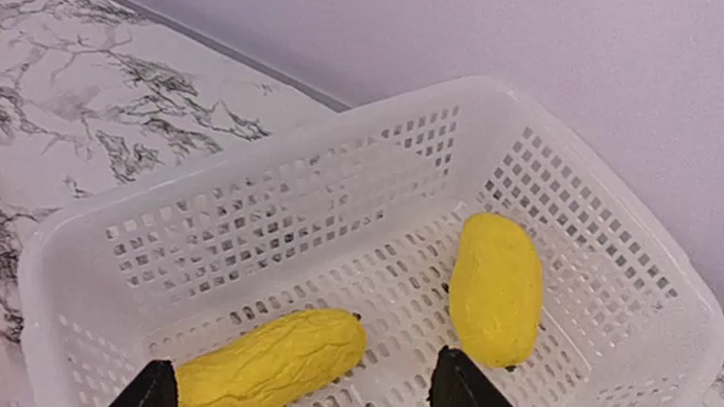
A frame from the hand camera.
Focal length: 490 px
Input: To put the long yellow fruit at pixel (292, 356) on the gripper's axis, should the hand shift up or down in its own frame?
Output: down
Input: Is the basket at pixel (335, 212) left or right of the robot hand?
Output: right
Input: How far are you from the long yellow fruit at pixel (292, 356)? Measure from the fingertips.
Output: about 16.3 centimetres
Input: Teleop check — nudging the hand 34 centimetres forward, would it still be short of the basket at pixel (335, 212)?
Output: no
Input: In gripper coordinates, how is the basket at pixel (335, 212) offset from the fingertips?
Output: 2.8 centimetres to the right, 10.0 centimetres down and 20.8 centimetres forward
